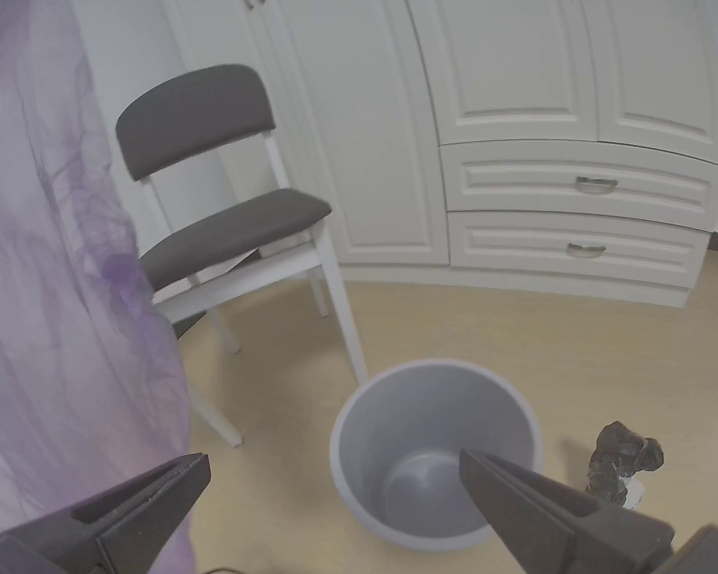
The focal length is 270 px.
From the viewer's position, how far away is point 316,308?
37.88 inches

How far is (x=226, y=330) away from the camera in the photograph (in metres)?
0.795

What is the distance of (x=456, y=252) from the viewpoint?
0.826 meters

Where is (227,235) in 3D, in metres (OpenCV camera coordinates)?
(-0.180, -0.075, 0.350)

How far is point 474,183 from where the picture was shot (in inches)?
27.07

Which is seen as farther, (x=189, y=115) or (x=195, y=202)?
(x=195, y=202)

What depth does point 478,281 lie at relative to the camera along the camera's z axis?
0.861 metres

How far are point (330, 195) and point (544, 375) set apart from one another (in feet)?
2.596

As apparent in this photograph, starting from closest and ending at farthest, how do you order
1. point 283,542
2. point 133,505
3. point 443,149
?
point 133,505
point 283,542
point 443,149

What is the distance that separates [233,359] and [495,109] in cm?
101.8

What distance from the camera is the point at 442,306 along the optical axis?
0.829m

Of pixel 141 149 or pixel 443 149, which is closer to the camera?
pixel 141 149

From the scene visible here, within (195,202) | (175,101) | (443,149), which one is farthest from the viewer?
(195,202)

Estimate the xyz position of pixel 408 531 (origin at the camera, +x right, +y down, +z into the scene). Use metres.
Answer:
(0.089, 0.381, 0.329)

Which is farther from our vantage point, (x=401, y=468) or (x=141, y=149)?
(x=141, y=149)

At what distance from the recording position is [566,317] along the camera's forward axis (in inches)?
26.27

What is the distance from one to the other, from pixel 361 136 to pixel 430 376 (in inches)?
26.42

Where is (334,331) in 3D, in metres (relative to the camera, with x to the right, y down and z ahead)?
(-0.074, 0.137, 0.832)

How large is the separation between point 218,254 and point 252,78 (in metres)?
0.511

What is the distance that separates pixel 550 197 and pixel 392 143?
0.432 meters

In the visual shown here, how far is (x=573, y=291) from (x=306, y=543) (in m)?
0.937

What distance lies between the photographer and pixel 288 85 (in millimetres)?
709

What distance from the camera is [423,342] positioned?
711 mm
